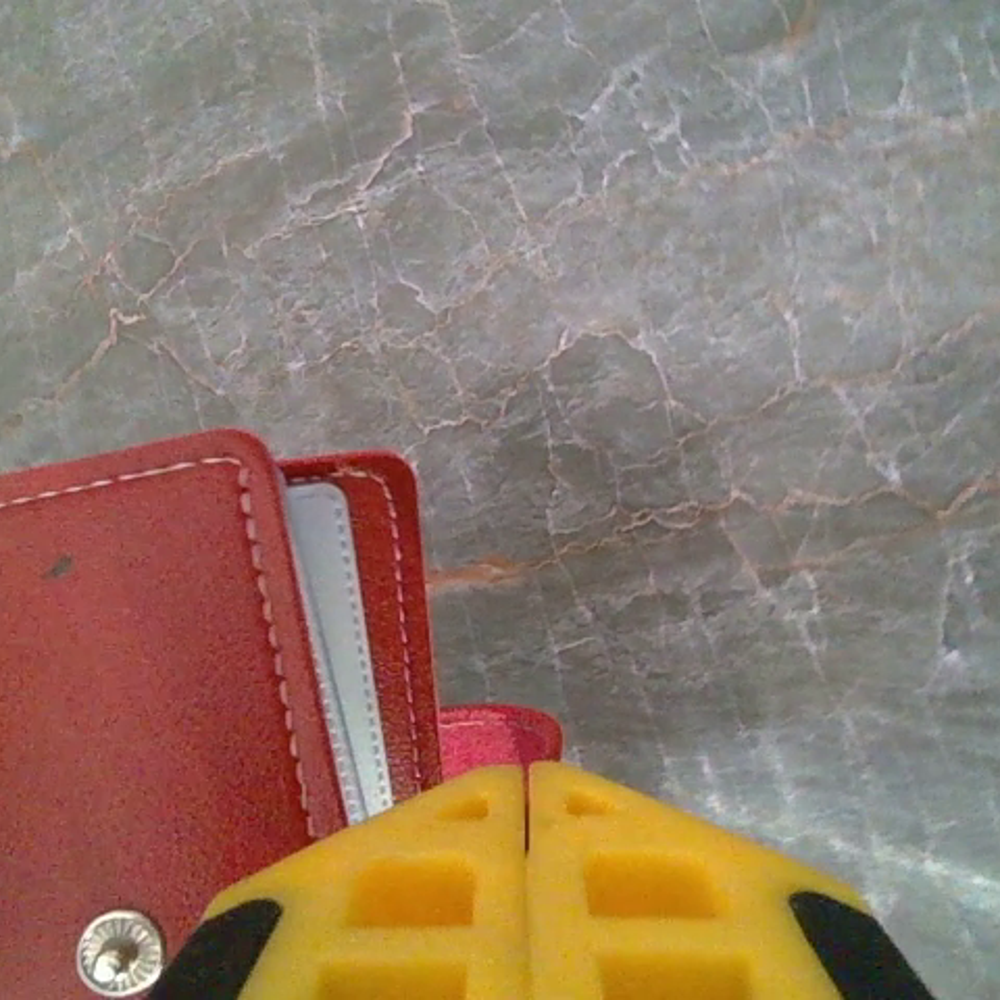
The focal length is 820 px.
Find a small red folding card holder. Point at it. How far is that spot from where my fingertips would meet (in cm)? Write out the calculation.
Where the fingertips would meet: at (528, 799), depth ≈ 9.3 cm
Small red folding card holder: at (88, 728), depth ≈ 8.8 cm
Forward = object depth - fingertip depth = 8.8 - 9.3 = -0.5 cm
Right of the fingertips ≈ -4.8 cm
Down from the fingertips ≈ -1.0 cm
Distance = √(forward² + right² + down²) = √((-0.5)² + (-4.8)² + (-1.0)²) = 4.9 cm
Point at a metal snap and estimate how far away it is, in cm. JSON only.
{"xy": [121, 948], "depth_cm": 9.0}
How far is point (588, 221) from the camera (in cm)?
15.3
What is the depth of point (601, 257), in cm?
15.3
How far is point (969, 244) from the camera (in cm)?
12.4
